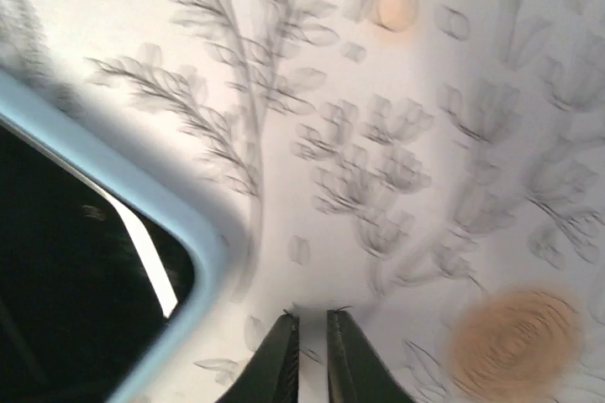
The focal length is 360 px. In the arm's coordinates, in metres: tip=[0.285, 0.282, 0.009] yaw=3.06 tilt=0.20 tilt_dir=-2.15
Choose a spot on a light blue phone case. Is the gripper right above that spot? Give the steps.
Light blue phone case: at (55, 133)
Going straight down, the gripper lands at: (316, 329)
Offset right in the picture ≈ -0.052 m
Offset up in the picture ≈ 0.054 m
Picture right, in the arm's axes = (cos(yaw), sin(yaw)) = (cos(3.06), sin(3.06)) = (-0.997, 0.082)
Picture up, in the arm's axes = (-sin(yaw), cos(yaw)) = (-0.082, -0.997)
Move = offset right × picture right + offset up × picture up = -0.052 × (-0.997, 0.082) + 0.054 × (-0.082, -0.997) = (0.047, -0.058) m
New position = tip + move = (0.285, 0.282) + (0.047, -0.058) = (0.332, 0.224) m
Distance to move = √(0.047² + (-0.058)²) = 0.075 m
Lined up (within 0.02 m)? 0.075 ≥ 0.02, so no
